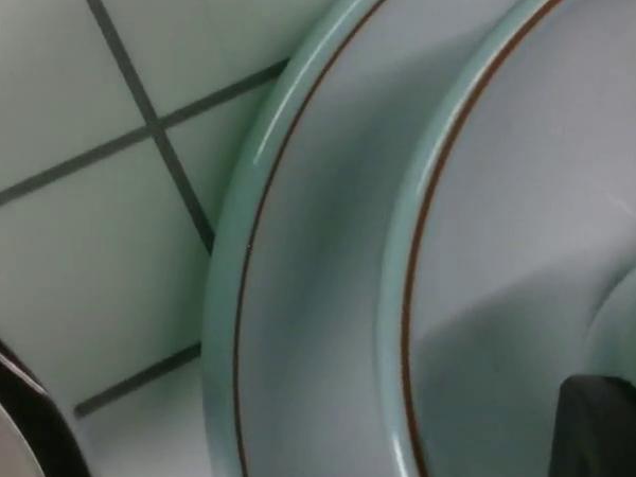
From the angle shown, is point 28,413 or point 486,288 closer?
point 28,413

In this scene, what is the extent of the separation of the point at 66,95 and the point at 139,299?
0.037 meters

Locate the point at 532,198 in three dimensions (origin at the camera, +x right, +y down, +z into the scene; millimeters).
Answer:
(38, -7, 171)

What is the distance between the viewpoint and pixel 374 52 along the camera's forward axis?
0.523 feet

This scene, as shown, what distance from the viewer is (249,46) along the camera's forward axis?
0.542 feet

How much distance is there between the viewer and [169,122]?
0.532ft

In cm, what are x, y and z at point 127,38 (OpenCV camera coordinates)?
(-3.2, -3.4, 16.1)

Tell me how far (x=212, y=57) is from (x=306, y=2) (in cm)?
2.0

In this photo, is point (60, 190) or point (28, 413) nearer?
point (28, 413)

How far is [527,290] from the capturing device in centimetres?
17.3

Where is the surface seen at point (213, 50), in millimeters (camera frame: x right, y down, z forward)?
(-18, -32, 164)

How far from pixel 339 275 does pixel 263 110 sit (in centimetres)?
3.1

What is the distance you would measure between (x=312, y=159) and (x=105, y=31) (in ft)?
0.136

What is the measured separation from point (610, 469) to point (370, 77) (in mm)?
82

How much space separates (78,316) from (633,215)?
0.100 metres

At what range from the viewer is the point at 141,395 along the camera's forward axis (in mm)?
163

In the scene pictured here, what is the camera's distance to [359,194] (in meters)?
0.163

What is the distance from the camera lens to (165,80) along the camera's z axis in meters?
0.162

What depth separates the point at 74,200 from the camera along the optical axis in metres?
0.160

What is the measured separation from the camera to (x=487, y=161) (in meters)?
0.166
